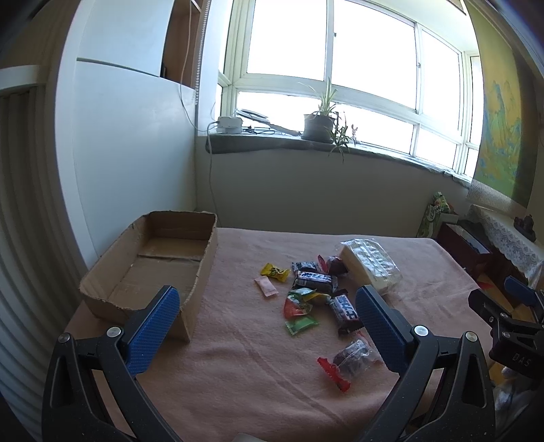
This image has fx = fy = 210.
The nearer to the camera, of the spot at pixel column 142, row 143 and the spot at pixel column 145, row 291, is the spot at pixel column 145, row 291.
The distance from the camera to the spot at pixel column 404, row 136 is 1434mm.
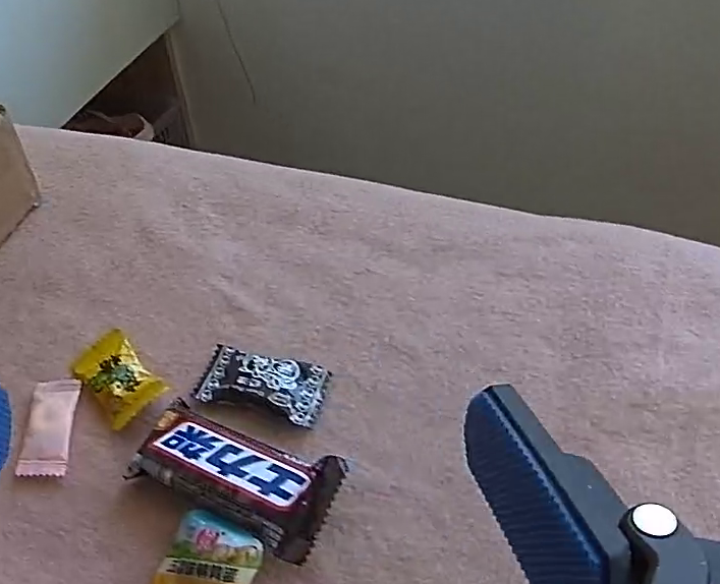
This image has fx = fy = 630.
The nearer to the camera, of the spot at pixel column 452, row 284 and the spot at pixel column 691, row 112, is the spot at pixel column 452, row 284.
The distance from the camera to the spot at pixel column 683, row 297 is 272mm.
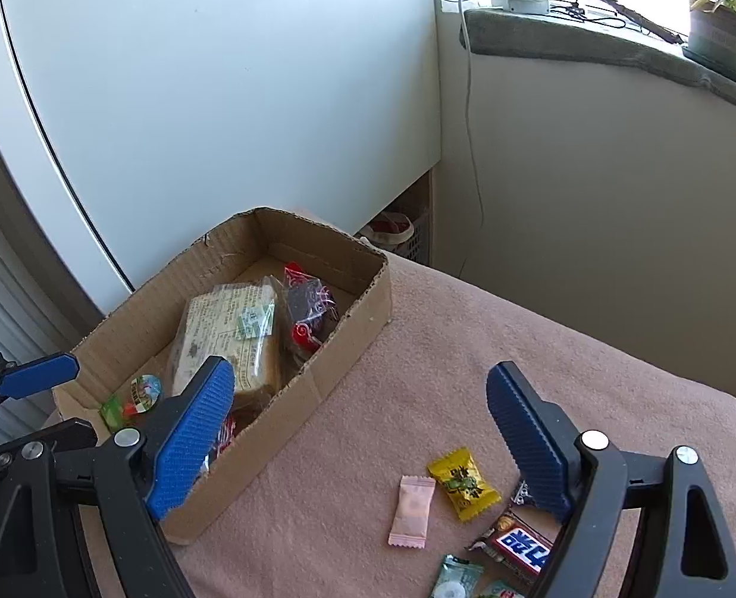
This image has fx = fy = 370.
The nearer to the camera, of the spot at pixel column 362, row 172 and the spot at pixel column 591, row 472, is the spot at pixel column 591, row 472.
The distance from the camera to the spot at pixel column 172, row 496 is 66mm.
